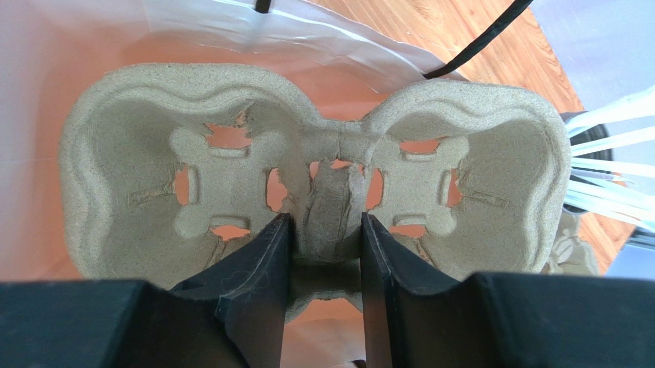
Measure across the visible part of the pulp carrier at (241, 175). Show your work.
Real span: about 20.4 cm
Endpoints: (60, 175), (565, 175)
Apparent span = 565 - 60 = 505 px
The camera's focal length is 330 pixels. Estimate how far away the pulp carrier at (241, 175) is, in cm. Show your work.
Distance = focal length * real span / apparent span = 330 * 20.4 / 505 = 13.3 cm
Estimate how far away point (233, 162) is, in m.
0.16
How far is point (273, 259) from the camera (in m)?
0.10
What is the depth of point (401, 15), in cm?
42.6
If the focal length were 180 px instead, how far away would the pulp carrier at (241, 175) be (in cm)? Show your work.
Distance = focal length * real span / apparent span = 180 * 20.4 / 505 = 7.3 cm
